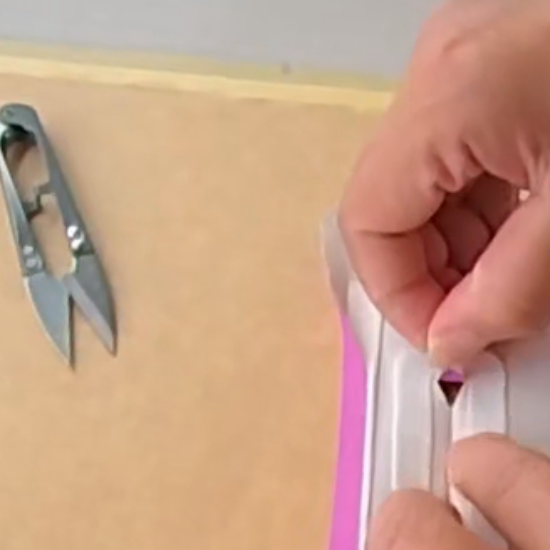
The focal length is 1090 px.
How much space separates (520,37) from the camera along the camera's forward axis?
25.4 centimetres

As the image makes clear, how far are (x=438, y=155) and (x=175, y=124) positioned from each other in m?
0.137

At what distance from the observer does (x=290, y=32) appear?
1.312 feet

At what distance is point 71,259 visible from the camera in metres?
0.335

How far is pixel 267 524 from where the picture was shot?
0.280 m

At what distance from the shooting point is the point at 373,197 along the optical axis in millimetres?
275

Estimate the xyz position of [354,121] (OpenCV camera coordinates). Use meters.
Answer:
(0.026, -0.050, 0.367)

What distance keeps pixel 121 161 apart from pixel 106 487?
124 millimetres

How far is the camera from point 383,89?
1.234 ft

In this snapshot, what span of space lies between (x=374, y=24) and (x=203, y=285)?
128mm

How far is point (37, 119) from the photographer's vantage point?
14.57 inches

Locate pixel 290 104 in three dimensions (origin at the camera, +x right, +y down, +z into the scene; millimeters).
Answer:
(5, -56, 374)

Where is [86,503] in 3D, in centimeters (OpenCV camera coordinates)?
(-5.0, 6.1, 28.6)

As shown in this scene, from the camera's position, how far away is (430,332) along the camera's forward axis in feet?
0.941

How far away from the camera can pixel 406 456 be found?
28.8 centimetres

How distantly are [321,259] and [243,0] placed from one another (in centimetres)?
13.4
